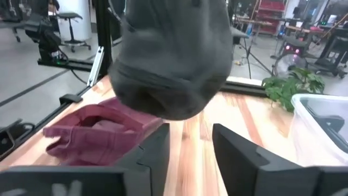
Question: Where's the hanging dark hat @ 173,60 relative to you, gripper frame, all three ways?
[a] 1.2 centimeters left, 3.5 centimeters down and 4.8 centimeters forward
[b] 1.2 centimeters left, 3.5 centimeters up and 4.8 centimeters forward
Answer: [b] 1.2 centimeters left, 3.5 centimeters up and 4.8 centimeters forward

